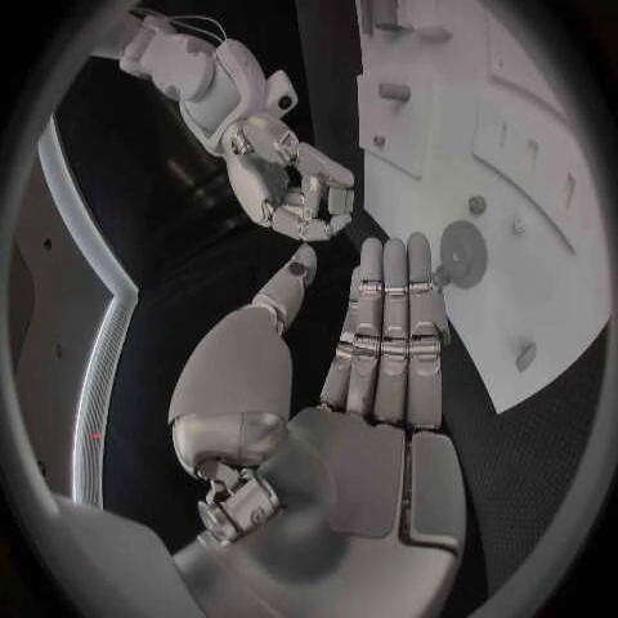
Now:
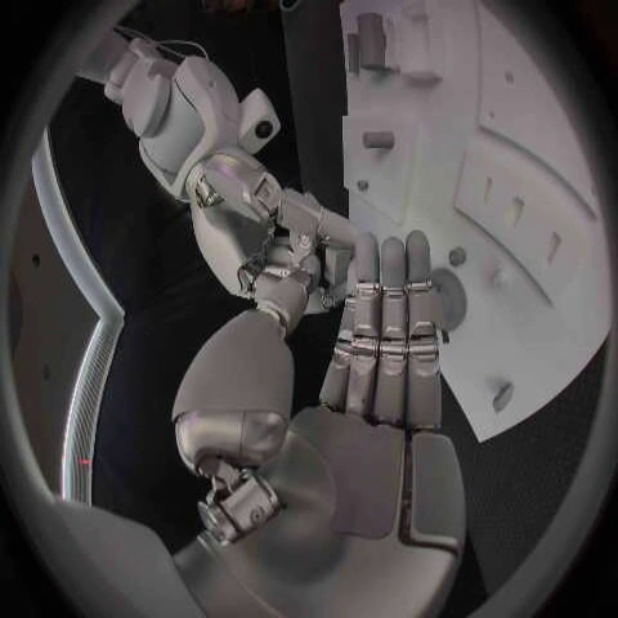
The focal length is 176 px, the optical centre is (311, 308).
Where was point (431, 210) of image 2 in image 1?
[449, 160]
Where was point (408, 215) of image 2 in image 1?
[426, 168]
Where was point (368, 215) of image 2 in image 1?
[385, 174]
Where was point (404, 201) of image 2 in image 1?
[422, 153]
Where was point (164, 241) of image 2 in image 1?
[176, 217]
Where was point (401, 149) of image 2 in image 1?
[416, 102]
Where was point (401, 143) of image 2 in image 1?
[416, 96]
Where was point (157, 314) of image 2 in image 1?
[170, 290]
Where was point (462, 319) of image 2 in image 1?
[483, 274]
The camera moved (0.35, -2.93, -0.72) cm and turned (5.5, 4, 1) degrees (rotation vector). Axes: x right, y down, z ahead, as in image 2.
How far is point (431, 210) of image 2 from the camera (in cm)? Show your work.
Same point in image 1: (449, 160)
Lens distortion: too large to triangulate
Depth ≈ 15.5 cm
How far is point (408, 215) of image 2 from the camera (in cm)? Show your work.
Same point in image 1: (426, 168)
Lens distortion: too large to triangulate
Depth ≈ 19.2 cm
